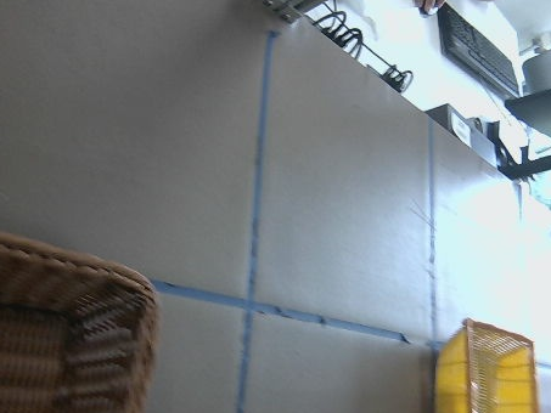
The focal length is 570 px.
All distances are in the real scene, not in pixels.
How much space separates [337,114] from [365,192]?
115 mm

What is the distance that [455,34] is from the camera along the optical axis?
133.6 centimetres

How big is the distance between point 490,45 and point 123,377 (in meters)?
1.429

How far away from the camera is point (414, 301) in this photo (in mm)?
833

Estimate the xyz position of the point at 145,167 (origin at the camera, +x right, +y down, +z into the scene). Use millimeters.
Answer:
(-119, -36, 529)

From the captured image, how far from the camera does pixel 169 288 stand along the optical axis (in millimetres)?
519

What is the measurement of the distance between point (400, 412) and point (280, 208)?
1.103 feet

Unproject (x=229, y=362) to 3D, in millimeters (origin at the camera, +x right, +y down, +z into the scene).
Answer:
(-45, 153, 550)

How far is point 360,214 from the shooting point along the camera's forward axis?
77.2 cm

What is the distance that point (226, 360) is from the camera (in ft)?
1.804

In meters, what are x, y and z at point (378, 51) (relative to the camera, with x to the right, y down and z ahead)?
(0.193, -0.289, 1.064)

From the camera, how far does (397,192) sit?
0.856 metres

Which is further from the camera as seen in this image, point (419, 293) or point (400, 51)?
point (400, 51)

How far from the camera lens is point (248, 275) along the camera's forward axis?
1.952 ft

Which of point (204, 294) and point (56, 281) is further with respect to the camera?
point (204, 294)

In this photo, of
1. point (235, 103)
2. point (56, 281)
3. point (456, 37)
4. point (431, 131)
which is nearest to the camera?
point (56, 281)

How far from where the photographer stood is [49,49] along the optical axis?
0.485 meters

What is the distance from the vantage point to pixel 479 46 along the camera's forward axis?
145.2cm

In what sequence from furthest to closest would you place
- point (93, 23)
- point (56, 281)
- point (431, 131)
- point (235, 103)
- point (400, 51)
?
point (400, 51) > point (431, 131) > point (235, 103) > point (93, 23) > point (56, 281)

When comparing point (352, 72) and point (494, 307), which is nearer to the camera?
point (352, 72)

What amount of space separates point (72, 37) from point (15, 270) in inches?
9.08

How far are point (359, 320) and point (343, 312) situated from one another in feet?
0.111

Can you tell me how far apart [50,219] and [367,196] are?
1.520 feet
